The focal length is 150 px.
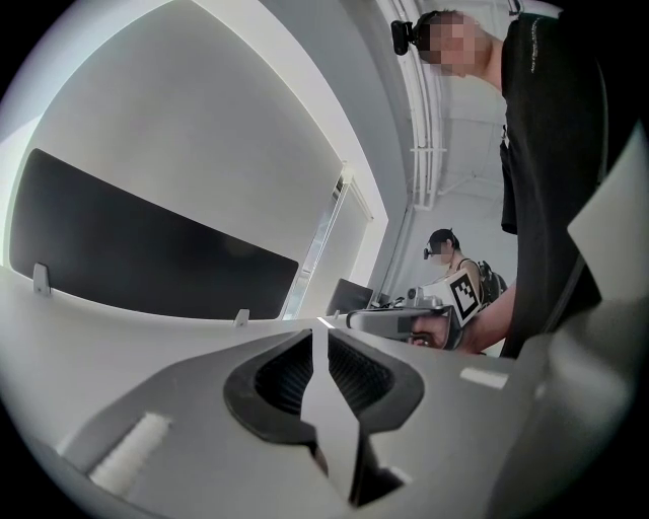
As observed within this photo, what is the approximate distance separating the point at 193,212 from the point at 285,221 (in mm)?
414

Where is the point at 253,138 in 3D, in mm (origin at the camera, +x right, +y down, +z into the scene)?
(-272, -466, 485)

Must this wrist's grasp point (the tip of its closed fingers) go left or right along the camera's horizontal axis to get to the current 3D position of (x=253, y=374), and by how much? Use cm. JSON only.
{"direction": "left", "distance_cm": 3.8}

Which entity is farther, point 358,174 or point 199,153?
point 358,174

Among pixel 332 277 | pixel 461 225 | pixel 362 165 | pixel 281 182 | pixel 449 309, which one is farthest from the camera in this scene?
pixel 461 225

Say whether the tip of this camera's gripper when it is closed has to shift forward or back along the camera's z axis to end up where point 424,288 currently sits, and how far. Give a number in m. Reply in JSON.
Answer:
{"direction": "forward", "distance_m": 0.104}

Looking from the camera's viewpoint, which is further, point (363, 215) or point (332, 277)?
point (363, 215)

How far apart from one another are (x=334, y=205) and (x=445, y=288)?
107.4cm

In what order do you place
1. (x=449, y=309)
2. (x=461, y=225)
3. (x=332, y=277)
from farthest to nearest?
1. (x=461, y=225)
2. (x=332, y=277)
3. (x=449, y=309)

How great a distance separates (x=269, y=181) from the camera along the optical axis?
0.607 meters

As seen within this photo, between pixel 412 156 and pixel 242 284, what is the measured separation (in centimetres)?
281.0

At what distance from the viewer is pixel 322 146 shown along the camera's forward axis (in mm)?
808

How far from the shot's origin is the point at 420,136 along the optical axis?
1435mm

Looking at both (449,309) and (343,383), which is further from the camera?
(449,309)

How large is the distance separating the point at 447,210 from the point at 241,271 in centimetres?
381.4

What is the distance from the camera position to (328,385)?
0.318 metres

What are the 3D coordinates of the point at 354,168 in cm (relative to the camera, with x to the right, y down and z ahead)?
(24.4, -66.5, 105.5)

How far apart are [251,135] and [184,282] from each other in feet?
1.874

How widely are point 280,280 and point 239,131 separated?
1.907 feet

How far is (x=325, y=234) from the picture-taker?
3.656 feet

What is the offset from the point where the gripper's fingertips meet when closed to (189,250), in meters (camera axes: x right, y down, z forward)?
(-0.312, -0.066, 0.176)

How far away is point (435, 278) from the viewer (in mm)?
2505

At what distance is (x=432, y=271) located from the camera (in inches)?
100.96

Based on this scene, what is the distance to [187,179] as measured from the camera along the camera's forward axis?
35.6 centimetres

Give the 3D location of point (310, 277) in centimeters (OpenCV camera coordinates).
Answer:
(-8.0, 14.6, 106.1)

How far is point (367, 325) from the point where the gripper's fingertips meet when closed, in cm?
6.9

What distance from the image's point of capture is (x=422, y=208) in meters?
2.795
